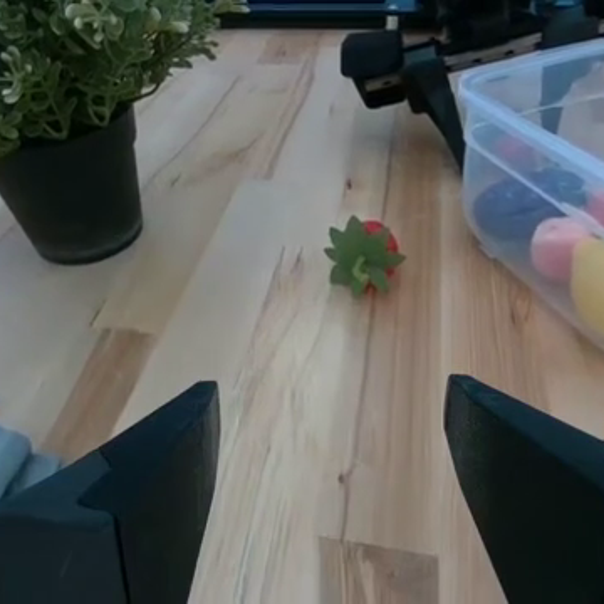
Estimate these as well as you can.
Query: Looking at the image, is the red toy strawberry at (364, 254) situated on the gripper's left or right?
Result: Right.
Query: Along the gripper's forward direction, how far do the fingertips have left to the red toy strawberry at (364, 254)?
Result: 0.161 metres.
